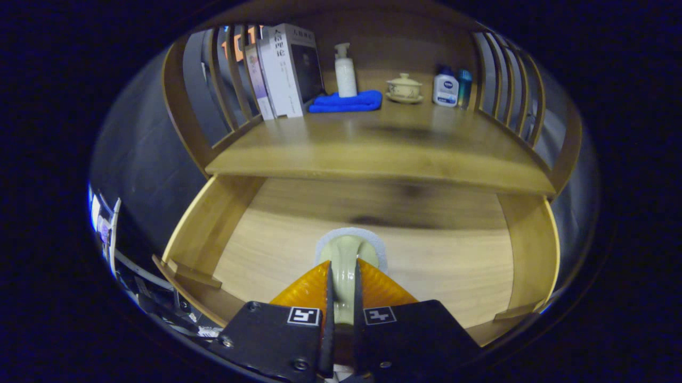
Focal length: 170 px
[request] What's the distance to pixel (462, 93) from the camera position?
[reply] 0.272 m.
[request] Distance of the folded blue cloth from the lens?
[reply] 0.280 m.
[request] Which is closer to where the photo was taken from, pixel (374, 226) or pixel (271, 189)?
[reply] Pixel (374, 226).
[request] Where in the image can you see the white pump bottle?
[reply] (345, 72)
[request] Point to the countertop.
[reply] (373, 143)
